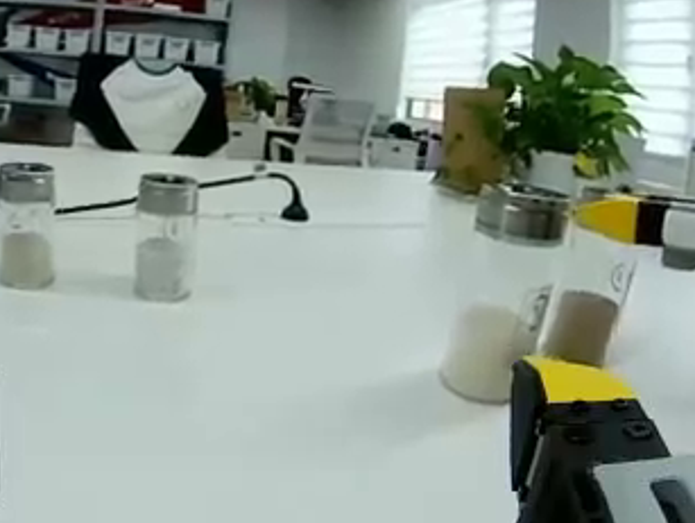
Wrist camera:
Question: How far from the potted plant at (x=560, y=109) is the surface at (x=193, y=388), in cm? Number only.
Answer: 88.3

Question: Guess how far the potted plant at (x=560, y=109) is from the lens. Use cm. Number only.
Answer: 86.1

Question: How far is the surface at (x=408, y=404) located from the surface at (x=127, y=213), in cm? Number only.
Answer: 42.2

Question: the surface at (x=528, y=198) vs the surface at (x=41, y=64), which is further away
Answer: surface at (x=41, y=64)

